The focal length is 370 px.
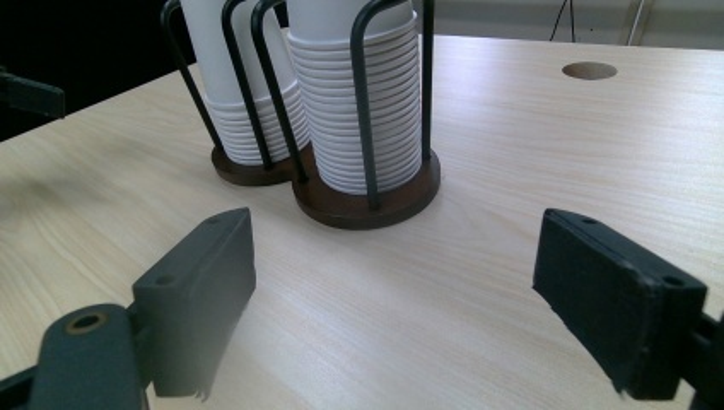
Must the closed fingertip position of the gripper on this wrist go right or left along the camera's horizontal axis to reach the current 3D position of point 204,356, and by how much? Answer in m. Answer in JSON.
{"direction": "left", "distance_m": 0.039}

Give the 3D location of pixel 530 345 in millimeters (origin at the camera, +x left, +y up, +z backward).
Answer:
(-74, -62, -162)

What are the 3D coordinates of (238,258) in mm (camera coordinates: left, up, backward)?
(29, -13, -88)

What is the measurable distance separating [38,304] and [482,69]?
0.438m

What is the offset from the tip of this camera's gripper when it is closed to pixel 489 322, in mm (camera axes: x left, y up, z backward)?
(-51, -49, -62)

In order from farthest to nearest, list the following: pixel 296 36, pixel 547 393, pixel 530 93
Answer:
1. pixel 530 93
2. pixel 296 36
3. pixel 547 393

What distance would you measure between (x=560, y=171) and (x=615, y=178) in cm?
3.3

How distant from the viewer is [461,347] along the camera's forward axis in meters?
0.166

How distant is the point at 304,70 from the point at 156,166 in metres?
0.214

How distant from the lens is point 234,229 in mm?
86

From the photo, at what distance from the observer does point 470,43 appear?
488mm

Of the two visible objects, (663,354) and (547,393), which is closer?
(663,354)

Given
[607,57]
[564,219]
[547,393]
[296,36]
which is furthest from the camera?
[607,57]

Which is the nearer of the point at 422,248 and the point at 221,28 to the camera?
the point at 422,248

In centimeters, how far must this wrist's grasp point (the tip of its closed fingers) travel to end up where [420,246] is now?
11.0

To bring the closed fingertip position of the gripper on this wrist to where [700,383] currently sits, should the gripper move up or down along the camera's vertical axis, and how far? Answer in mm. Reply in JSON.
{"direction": "down", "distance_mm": 23}

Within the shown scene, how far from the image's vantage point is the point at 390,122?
21.7cm

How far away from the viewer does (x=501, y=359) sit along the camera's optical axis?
15.9 centimetres

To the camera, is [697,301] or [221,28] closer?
[697,301]

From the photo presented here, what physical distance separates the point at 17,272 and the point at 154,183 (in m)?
0.109

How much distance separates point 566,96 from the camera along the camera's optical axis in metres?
0.339

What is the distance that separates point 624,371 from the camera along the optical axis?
0.229 feet

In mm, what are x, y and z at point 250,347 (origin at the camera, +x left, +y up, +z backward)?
(54, -70, -181)

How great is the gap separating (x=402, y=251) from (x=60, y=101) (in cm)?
29.5

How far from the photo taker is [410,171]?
247 mm

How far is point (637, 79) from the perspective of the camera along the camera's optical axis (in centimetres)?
34.7

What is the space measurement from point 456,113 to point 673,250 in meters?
0.200
